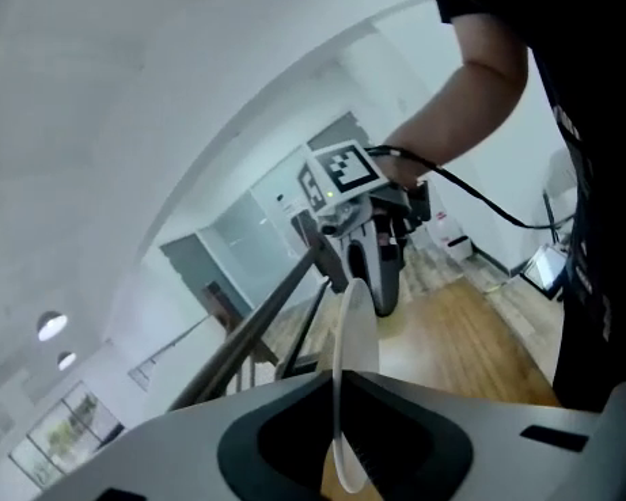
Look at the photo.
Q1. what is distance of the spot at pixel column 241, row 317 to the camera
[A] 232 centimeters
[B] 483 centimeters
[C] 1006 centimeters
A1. [A]

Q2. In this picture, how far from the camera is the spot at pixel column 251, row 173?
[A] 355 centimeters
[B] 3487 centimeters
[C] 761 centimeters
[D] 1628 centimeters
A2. [A]

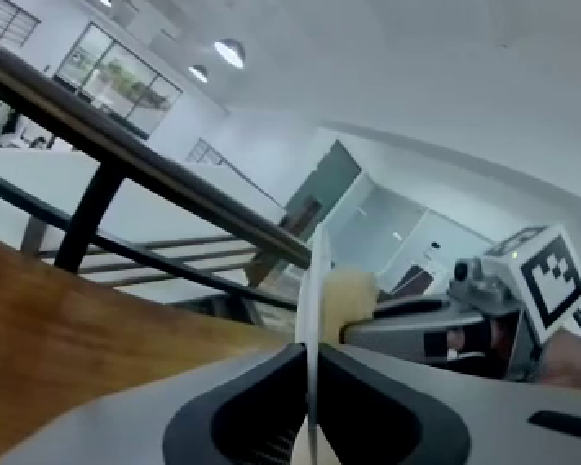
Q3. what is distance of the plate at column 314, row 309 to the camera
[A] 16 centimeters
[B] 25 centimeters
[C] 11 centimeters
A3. [C]

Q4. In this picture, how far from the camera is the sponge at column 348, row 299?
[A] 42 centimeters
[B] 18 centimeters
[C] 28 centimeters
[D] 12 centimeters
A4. [B]

